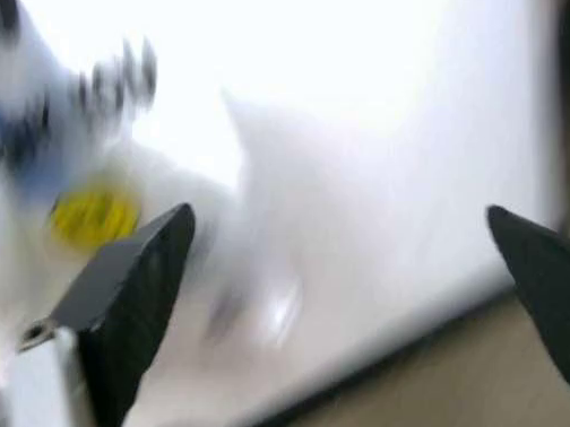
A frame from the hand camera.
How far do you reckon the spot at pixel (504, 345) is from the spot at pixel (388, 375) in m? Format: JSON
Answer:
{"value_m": 0.156}
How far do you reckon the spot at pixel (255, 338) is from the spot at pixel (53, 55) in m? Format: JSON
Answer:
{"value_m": 0.345}
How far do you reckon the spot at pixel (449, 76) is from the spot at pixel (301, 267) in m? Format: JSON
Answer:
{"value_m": 0.248}
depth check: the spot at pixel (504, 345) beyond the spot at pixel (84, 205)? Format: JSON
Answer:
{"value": true}
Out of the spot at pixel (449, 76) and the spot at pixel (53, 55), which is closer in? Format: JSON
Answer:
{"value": "spot at pixel (53, 55)"}
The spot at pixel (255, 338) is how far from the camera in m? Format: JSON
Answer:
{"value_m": 0.522}
